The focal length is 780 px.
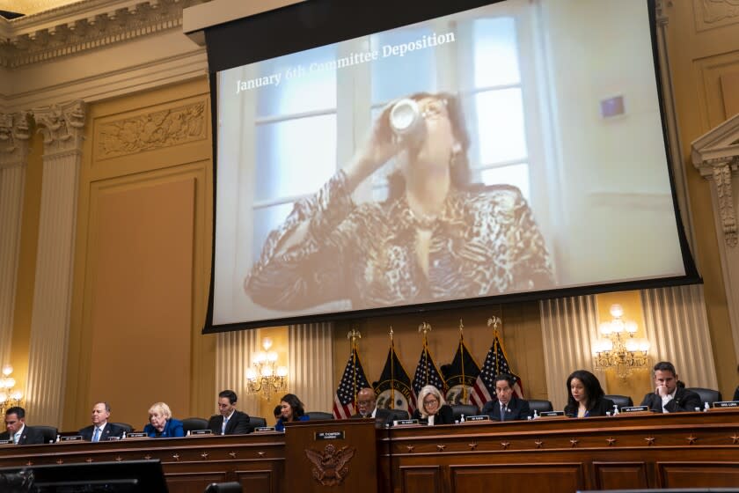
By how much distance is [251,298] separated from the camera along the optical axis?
9719 mm

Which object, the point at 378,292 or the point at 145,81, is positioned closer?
the point at 378,292

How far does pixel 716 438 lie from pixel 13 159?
36.0 feet

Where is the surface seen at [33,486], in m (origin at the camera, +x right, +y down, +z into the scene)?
(-1.29, 0.92, 3.00)

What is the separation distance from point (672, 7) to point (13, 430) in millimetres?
8642

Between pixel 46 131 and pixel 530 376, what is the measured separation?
8.27 m

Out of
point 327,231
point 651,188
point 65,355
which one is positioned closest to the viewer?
point 651,188

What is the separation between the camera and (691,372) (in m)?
7.86

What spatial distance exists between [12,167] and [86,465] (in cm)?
1047

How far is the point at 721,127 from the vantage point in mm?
8094

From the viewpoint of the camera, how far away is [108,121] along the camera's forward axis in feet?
39.2

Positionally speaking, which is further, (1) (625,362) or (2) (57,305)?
(2) (57,305)

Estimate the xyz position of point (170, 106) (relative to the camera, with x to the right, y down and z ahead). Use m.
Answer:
(-2.94, -2.07, 11.51)

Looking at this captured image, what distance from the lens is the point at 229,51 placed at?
10.5m

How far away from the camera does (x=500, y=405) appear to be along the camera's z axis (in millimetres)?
7070

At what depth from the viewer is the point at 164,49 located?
1155 centimetres

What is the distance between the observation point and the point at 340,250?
9297mm

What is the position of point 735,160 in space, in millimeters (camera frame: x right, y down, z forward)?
(3799, -892, 8117)

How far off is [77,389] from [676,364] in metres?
7.88

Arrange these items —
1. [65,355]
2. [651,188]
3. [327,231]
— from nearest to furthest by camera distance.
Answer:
1. [651,188]
2. [327,231]
3. [65,355]

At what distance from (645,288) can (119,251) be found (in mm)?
7175

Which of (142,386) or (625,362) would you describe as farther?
(142,386)

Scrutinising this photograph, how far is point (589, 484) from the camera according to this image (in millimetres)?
5266
